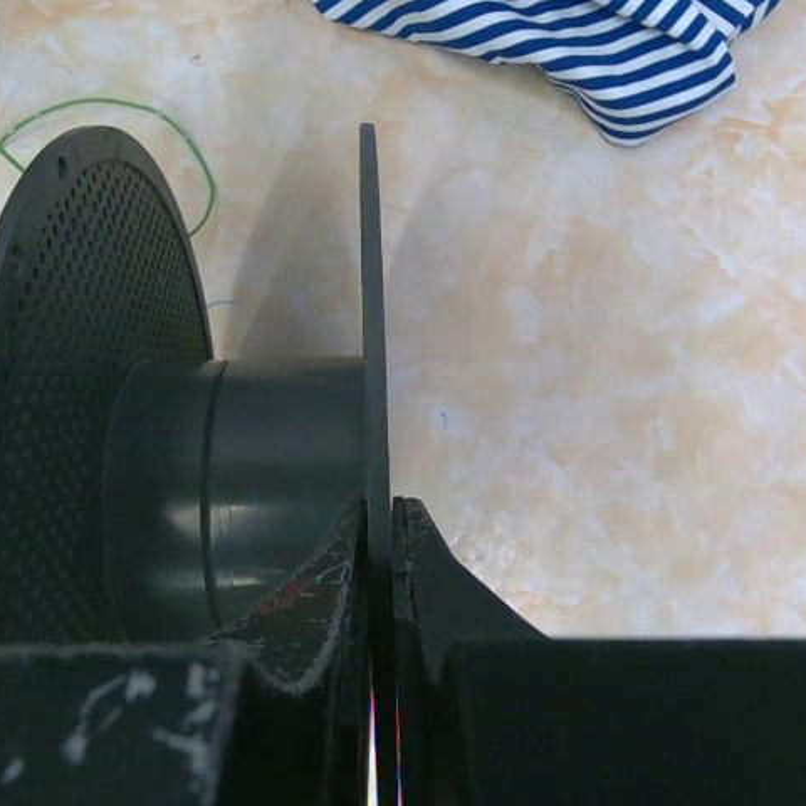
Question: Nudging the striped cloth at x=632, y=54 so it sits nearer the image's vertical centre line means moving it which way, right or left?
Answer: left

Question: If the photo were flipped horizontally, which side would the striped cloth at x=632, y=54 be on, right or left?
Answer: left

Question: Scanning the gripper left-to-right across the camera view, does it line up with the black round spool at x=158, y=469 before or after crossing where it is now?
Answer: before

